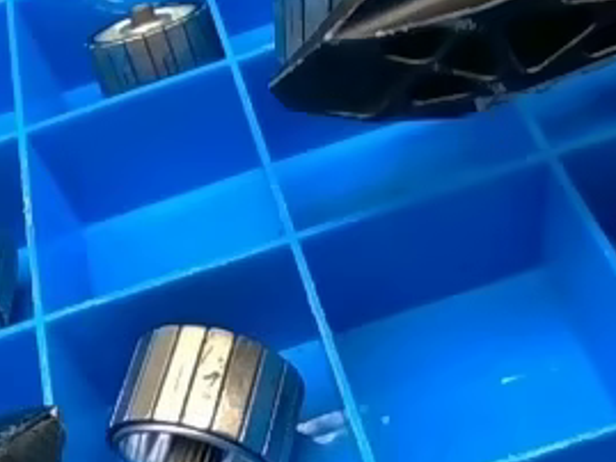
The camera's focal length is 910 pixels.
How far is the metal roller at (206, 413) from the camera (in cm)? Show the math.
Actual size ~ 3.2 cm
Edge pixels: (121, 395), (293, 432)
Apparent size = sqrt((293 - 121)**2 + (432 - 395)**2) = 176 px
Distance from the camera = focal length * actual size / apparent size = 910 * 3.2 / 176 = 16.5 cm
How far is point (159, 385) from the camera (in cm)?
15.9
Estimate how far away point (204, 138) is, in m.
0.207
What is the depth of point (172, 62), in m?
0.219
